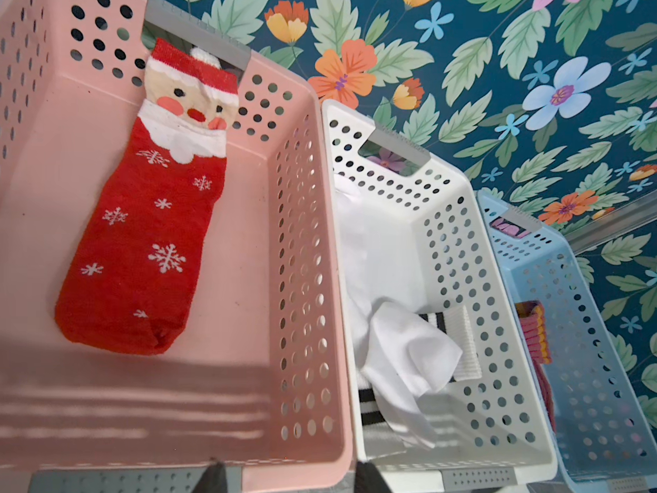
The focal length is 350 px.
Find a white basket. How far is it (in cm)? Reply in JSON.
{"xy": [431, 259], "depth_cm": 42.8}
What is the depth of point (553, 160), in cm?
51.4
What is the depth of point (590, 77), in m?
0.405
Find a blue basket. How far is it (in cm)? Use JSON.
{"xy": [610, 457], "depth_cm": 41.6}
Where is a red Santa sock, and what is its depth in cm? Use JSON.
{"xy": [126, 297], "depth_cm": 23.2}
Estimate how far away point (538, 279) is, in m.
0.518
